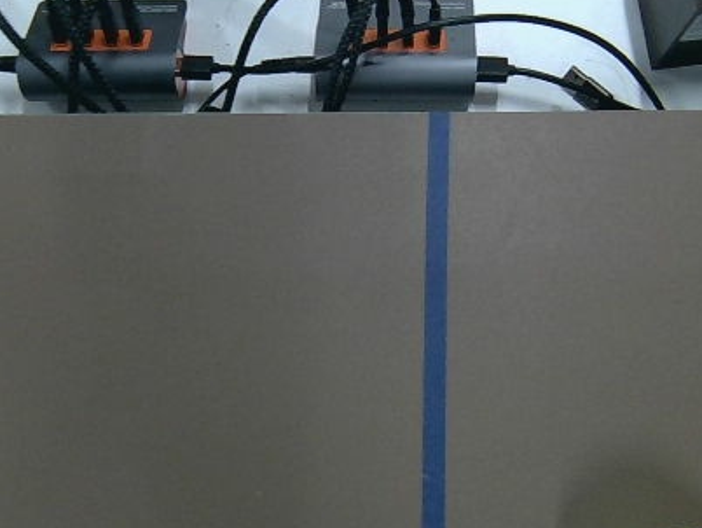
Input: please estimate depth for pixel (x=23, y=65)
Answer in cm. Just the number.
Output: 44.7
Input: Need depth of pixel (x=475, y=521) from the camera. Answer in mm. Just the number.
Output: 325
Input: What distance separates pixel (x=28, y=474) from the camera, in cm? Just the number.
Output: 32.9
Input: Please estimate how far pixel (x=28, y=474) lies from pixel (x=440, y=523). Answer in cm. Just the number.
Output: 17.1
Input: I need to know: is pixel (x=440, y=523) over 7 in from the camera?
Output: Yes.
